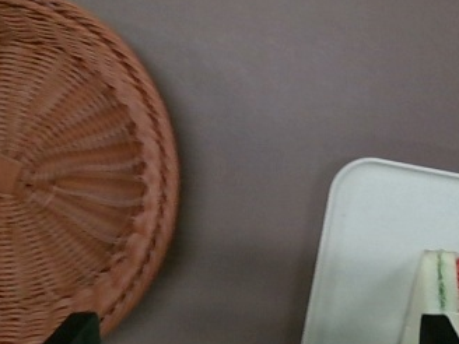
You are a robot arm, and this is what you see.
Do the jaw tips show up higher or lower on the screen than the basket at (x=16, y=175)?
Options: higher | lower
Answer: lower
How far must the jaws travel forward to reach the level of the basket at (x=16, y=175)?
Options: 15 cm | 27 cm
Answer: 27 cm
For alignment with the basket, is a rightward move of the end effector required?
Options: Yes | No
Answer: No
